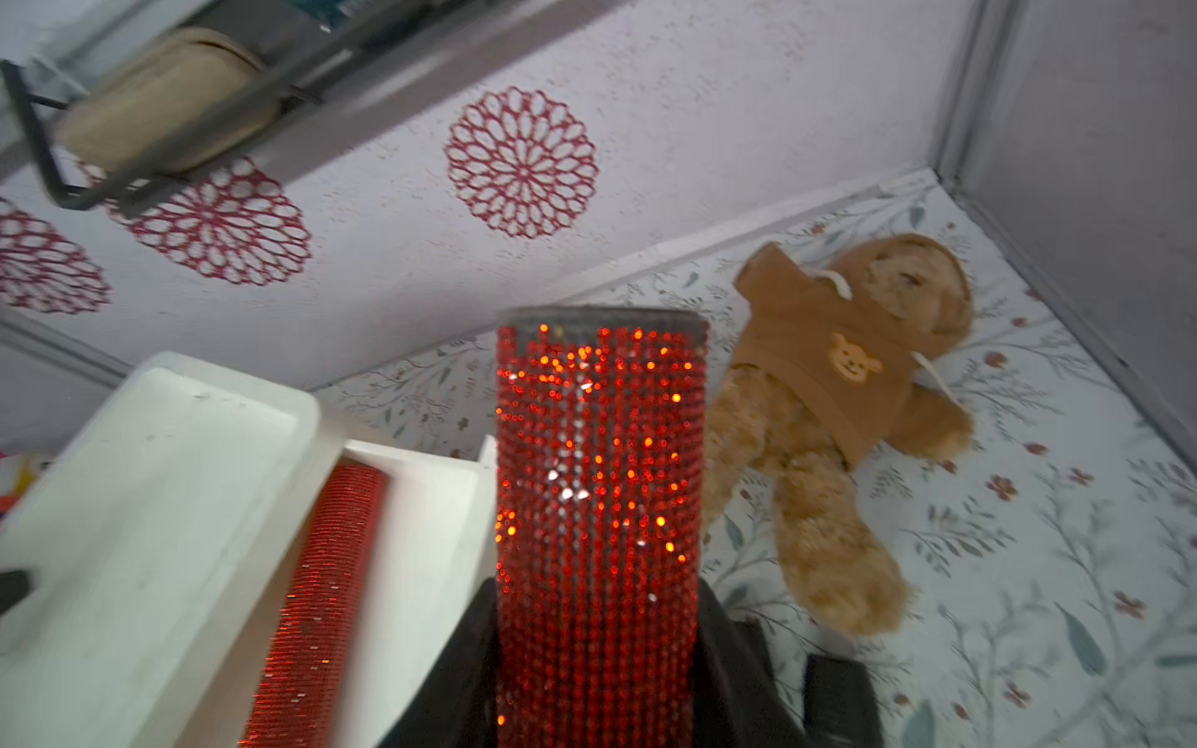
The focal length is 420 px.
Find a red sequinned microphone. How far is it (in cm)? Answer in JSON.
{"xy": [600, 372], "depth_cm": 6.6}
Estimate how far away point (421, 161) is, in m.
0.47
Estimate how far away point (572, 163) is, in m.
0.48
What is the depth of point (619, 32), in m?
0.39
